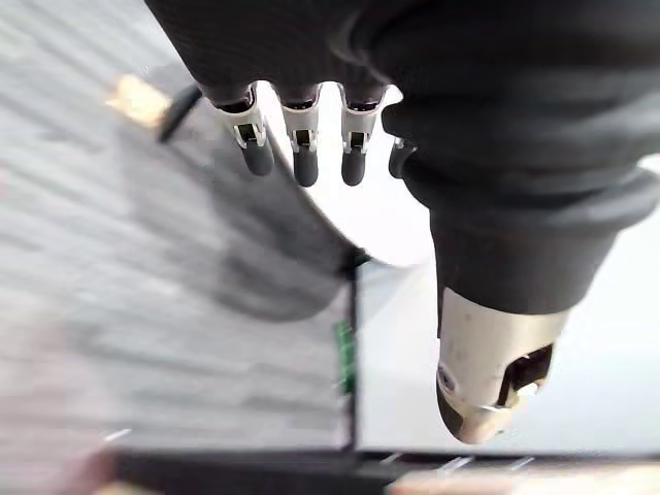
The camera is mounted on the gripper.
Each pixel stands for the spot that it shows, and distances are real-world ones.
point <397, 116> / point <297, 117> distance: 8.8 centimeters
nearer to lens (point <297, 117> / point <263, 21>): point <263, 21>
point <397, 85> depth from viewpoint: 6.0 centimeters
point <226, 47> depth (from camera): 7.3 centimeters
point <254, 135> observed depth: 14.4 centimeters
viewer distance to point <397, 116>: 6.3 centimeters
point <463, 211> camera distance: 6.2 centimeters
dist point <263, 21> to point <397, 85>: 3.2 centimeters
